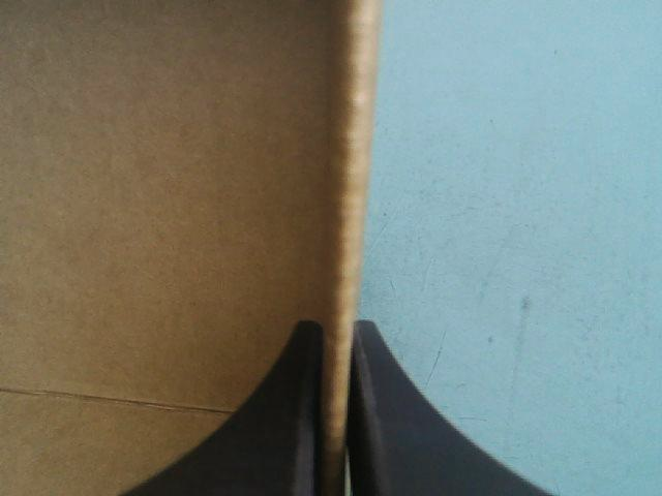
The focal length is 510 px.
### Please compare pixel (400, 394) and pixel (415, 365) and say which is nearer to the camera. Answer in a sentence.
Of the two, pixel (400, 394) and pixel (415, 365), the one nearest the camera is pixel (400, 394).

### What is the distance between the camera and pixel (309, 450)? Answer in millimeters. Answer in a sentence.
Looking through the camera, pixel (309, 450) is about 72 millimetres away.

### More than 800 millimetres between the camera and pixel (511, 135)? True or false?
false

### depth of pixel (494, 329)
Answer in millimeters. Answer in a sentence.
Measured from the camera, pixel (494, 329) is 367 millimetres away.

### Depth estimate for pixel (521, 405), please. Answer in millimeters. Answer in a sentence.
Looking through the camera, pixel (521, 405) is about 353 millimetres away.

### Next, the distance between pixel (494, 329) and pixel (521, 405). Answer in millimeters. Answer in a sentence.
Pixel (494, 329) and pixel (521, 405) are 53 millimetres apart.

